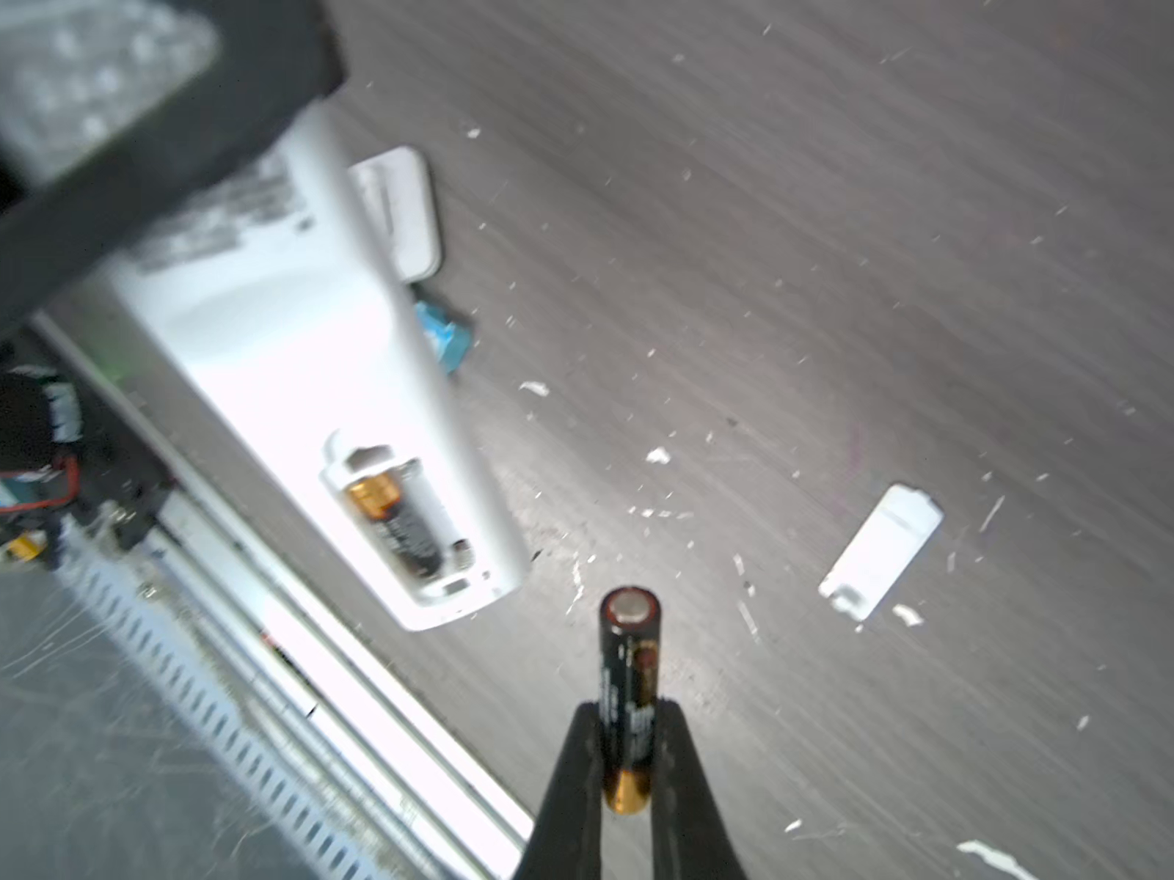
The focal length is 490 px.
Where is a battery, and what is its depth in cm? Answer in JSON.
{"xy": [631, 615], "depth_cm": 7.8}
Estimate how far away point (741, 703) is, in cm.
24.9
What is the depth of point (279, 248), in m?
0.096
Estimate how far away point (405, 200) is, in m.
0.265
